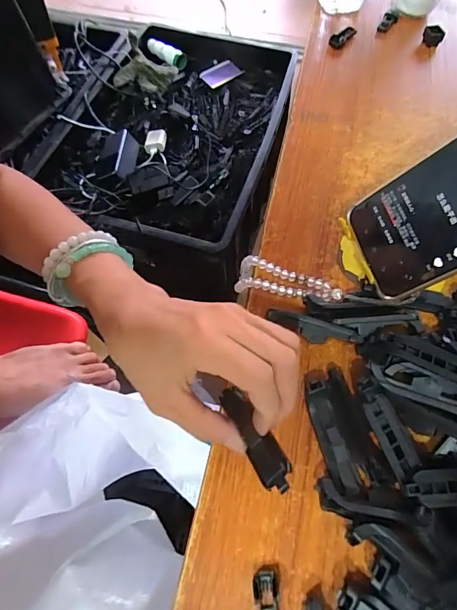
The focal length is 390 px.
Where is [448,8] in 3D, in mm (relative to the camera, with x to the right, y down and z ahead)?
(308, -413, 446)

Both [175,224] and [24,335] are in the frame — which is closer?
[24,335]

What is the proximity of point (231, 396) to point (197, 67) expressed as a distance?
951 mm

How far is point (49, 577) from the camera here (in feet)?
1.462

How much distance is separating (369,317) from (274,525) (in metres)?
0.148

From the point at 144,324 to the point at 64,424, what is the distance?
242 mm

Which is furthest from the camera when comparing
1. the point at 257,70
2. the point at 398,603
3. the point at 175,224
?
the point at 257,70

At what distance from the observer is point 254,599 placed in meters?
0.252

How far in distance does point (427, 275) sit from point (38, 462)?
0.375 metres

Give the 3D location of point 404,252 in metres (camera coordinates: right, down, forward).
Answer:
(0.127, -0.040, 0.263)

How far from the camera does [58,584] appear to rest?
1.537ft

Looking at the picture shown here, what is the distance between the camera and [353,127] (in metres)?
0.386

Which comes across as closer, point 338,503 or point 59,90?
point 338,503

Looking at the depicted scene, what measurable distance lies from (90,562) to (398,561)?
365 millimetres

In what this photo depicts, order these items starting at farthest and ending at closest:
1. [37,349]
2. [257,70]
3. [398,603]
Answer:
[257,70]
[37,349]
[398,603]

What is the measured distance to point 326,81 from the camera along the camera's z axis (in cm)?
41.0

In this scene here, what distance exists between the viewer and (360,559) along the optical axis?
25.5 cm

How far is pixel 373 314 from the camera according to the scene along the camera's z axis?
0.941 feet

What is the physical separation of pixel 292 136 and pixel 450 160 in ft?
0.607

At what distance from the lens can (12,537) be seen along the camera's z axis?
17.35 inches

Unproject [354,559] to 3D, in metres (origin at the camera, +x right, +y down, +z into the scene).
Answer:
(0.078, 0.146, 0.256)

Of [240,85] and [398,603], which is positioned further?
[240,85]

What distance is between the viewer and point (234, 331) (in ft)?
0.729
